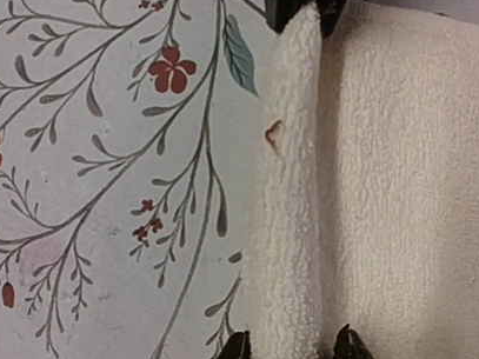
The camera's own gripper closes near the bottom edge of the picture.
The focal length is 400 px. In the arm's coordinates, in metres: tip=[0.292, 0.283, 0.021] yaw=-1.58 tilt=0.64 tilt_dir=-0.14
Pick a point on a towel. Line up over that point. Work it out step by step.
Towel: at (459, 185)
Spot straight below the gripper: (293, 347)
Offset right in the image: about 0.054 m
Offset up in the image: about 0.041 m
Image right, in the arm's axes = (cos(yaw), sin(yaw)) = (cos(-1.58), sin(-1.58)) = (-0.009, -1.000)
Image up, in the arm's axes = (-sin(yaw), cos(yaw)) = (1.000, -0.009)
Move = offset right * image right + offset up * image up = 0.054 * (-0.009, -1.000) + 0.041 * (1.000, -0.009) = (0.041, -0.054) m
Goal = tip + move = (0.292, 0.283) + (0.041, -0.054) = (0.333, 0.229) m
Length of the move = sqrt(0.041^2 + (-0.054)^2) = 0.068 m
Lined up already (within 0.02 m)? 0.068 >= 0.02, so no
